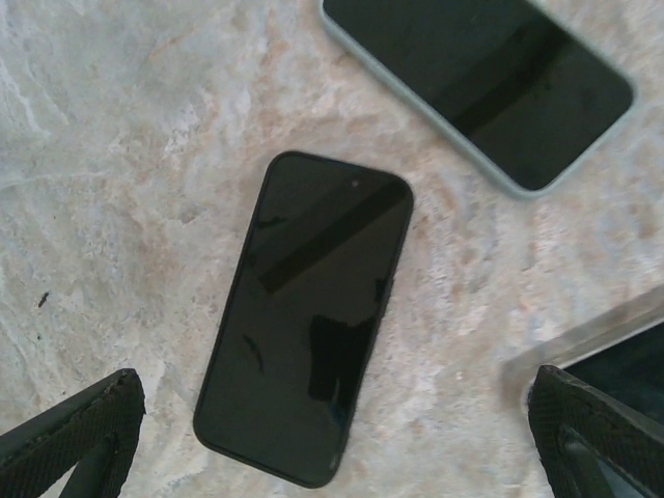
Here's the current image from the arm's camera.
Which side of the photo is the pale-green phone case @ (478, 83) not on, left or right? Left
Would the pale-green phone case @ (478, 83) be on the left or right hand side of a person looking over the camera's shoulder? Right
